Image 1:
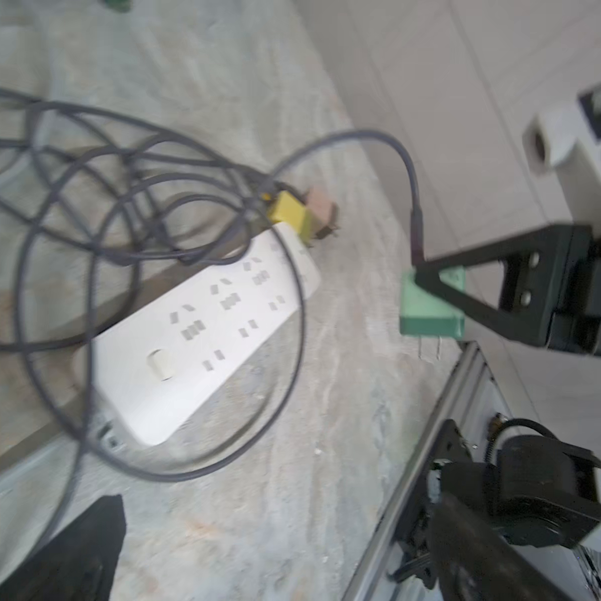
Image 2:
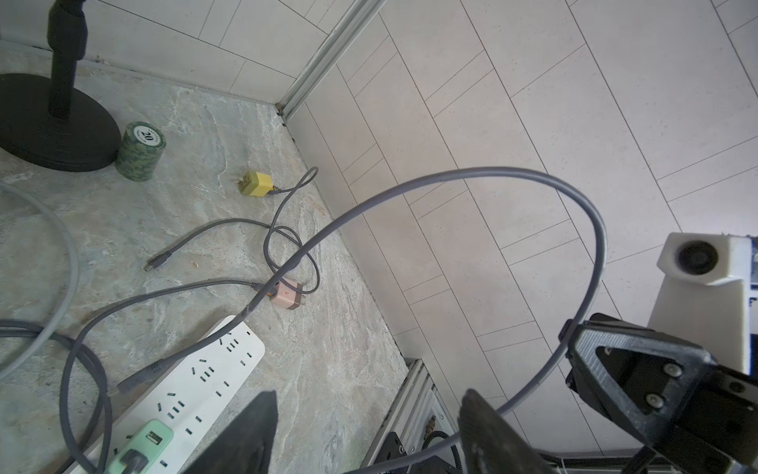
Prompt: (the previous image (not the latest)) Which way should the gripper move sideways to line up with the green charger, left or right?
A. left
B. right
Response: B.

